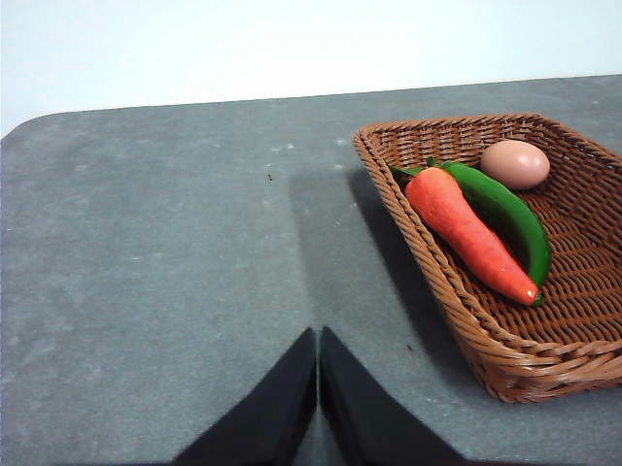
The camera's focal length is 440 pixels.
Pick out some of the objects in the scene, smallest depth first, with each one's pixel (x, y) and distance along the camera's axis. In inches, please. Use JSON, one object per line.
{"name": "brown wicker basket", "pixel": [485, 345], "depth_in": 7.7}
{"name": "green chili pepper", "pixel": [506, 214], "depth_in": 13.2}
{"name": "red chili pepper", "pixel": [433, 193], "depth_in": 13.3}
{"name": "brown egg", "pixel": [519, 165], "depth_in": 15.4}

